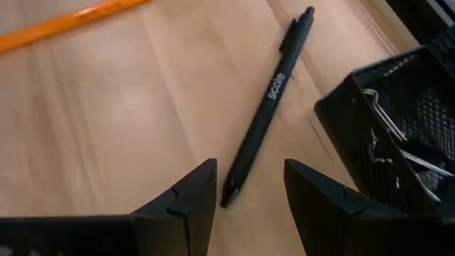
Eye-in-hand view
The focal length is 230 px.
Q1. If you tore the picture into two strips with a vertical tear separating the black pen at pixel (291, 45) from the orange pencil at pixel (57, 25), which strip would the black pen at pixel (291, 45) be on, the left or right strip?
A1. Right.

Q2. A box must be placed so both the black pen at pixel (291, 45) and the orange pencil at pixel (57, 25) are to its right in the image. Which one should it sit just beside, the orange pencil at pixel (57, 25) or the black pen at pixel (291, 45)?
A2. The orange pencil.

